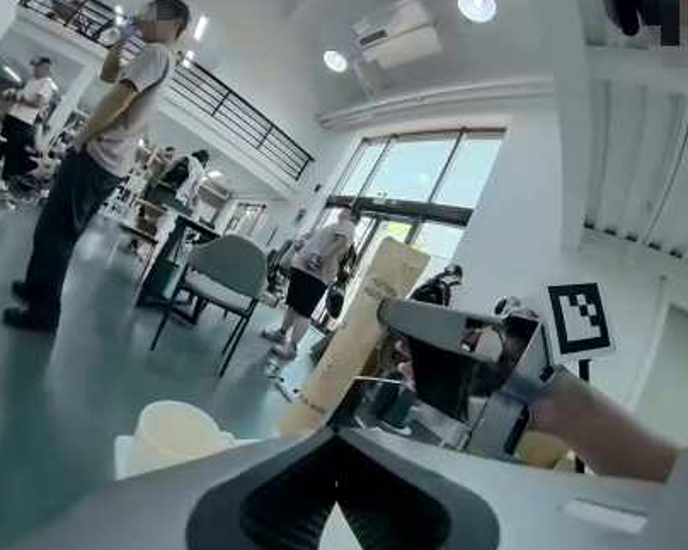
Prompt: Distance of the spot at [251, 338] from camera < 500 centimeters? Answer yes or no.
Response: yes

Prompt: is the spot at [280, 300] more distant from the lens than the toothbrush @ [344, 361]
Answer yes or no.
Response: yes

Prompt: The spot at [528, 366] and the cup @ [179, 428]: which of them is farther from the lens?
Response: It would be the cup @ [179, 428].

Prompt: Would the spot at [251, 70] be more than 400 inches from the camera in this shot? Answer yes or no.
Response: no

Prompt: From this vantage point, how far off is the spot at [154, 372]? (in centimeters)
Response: Around 104.8 centimeters.

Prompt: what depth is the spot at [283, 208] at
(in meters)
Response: Estimated at 6.548 meters.

